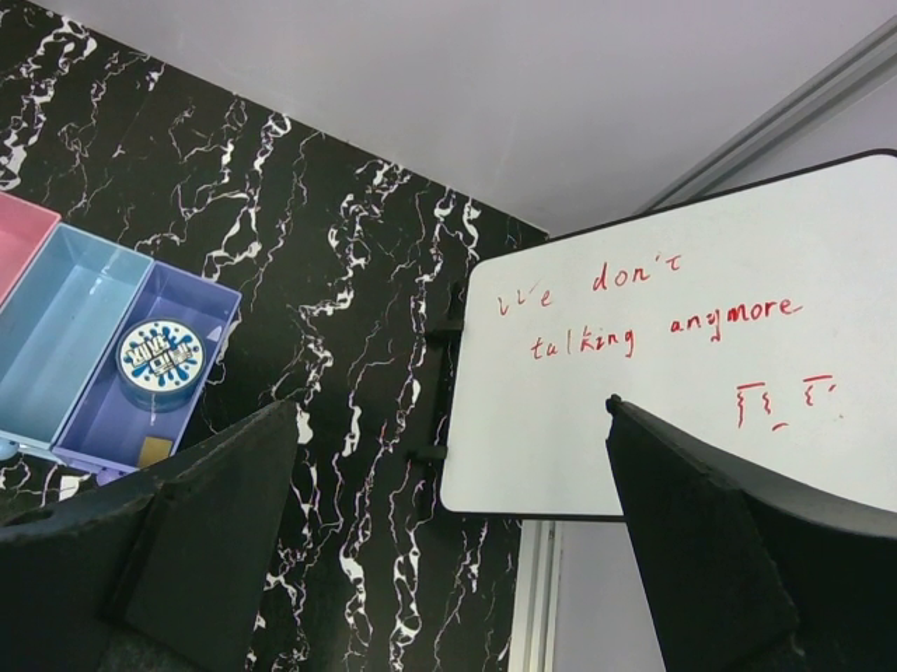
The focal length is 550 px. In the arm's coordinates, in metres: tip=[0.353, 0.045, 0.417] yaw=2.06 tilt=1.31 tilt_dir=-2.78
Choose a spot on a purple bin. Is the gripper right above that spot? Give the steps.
Purple bin: at (114, 437)
Spot straight below the gripper: (261, 530)
Error right in the image ≈ -0.128 m
Error up in the image ≈ 0.069 m
Image right, in the arm's axes = (cos(yaw), sin(yaw)) = (cos(2.06), sin(2.06)) = (-0.470, 0.883)
Image up, in the arm's axes = (-sin(yaw), cos(yaw)) = (-0.883, -0.470)
Move = error right × image right + error up × image up = -0.128 × (-0.470, 0.883) + 0.069 × (-0.883, -0.470) = (-0.001, -0.145) m
Goal = tip + move = (0.353, 0.045) + (-0.001, -0.145) = (0.352, -0.100) m
Length of the move = √((-0.001)² + (-0.145)²) = 0.145 m
Lined up (within 0.02 m)? 0.145 ≥ 0.02, so no
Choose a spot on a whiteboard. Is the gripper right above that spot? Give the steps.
Whiteboard: at (627, 308)
Spot straight below the gripper: (261, 530)
Error right in the image ≈ 0.281 m
Error up in the image ≈ 0.189 m
Image right, in the arm's axes = (cos(yaw), sin(yaw)) = (cos(2.06), sin(2.06)) = (-0.470, 0.883)
Image up, in the arm's axes = (-sin(yaw), cos(yaw)) = (-0.883, -0.470)
Move = error right × image right + error up × image up = 0.281 × (-0.470, 0.883) + 0.189 × (-0.883, -0.470) = (-0.299, 0.159) m
Goal = tip + move = (0.353, 0.045) + (-0.299, 0.159) = (0.054, 0.204) m
Length of the move = √((-0.299)² + 0.159²) = 0.339 m
Lined up (within 0.02 m)? 0.339 ≥ 0.02, so no
